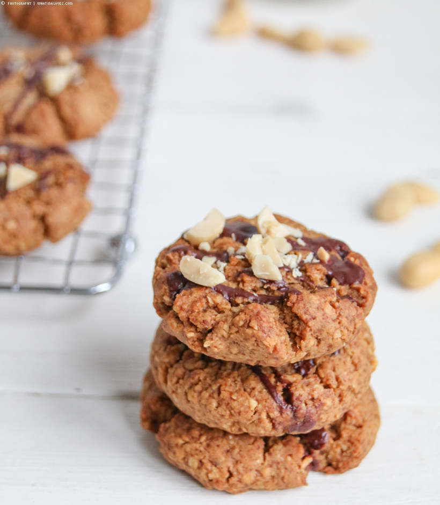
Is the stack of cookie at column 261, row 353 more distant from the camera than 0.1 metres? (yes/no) yes
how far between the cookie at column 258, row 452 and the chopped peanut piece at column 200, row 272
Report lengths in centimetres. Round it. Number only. 6
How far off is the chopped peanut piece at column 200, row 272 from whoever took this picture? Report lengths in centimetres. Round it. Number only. 24
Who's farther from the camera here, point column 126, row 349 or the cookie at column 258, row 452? point column 126, row 349
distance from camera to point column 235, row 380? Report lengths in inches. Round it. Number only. 10
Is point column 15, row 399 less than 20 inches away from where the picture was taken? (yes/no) yes
